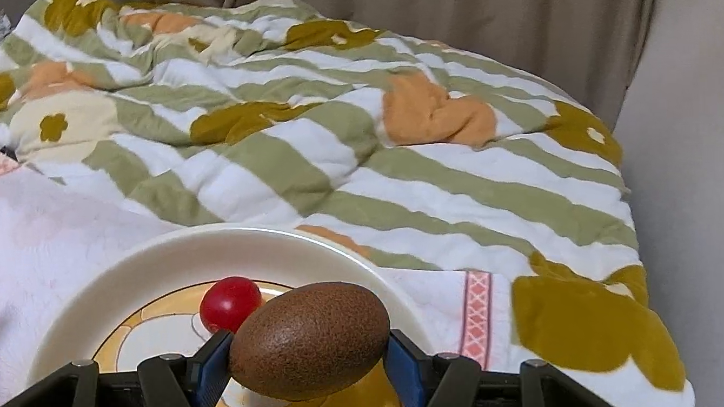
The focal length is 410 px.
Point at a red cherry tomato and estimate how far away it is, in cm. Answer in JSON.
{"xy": [233, 298], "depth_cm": 19.1}
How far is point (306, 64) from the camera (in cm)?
81.5
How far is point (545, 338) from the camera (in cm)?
32.0
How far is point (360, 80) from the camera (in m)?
0.758
